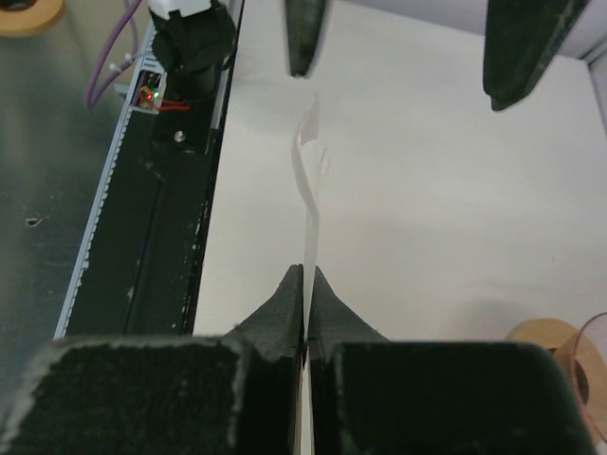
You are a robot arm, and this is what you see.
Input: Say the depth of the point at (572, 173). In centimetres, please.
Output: Roughly 64.6 centimetres.
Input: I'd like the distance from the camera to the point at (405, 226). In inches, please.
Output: The point at (405, 226) sits about 21.1 inches away.
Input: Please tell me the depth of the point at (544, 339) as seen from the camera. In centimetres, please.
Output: Roughly 36.5 centimetres.
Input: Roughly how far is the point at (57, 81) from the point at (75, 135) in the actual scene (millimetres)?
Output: Roughly 89 millimetres in a straight line.
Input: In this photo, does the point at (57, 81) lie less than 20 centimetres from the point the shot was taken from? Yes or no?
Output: No.
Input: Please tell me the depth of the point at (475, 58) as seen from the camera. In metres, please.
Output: I'd say 0.690 metres.
